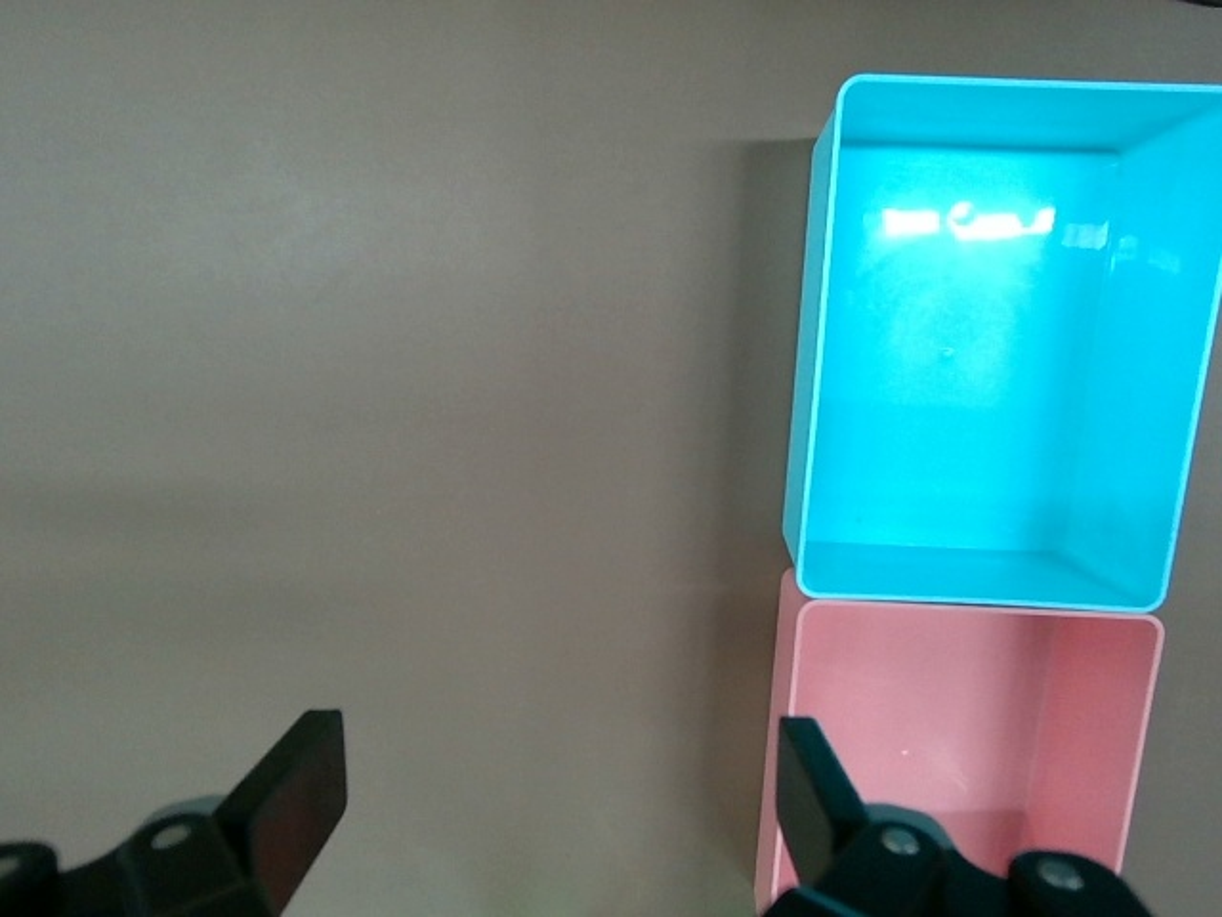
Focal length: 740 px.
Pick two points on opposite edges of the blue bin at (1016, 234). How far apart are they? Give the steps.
Real span ≈ 31.9 cm
Edges: (993, 603), (1016, 82)
Span in the image = √((1016 − 993)² + (603 − 82)²) = 522 px
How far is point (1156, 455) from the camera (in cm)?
47.6
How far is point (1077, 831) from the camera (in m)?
0.552
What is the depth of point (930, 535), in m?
0.572
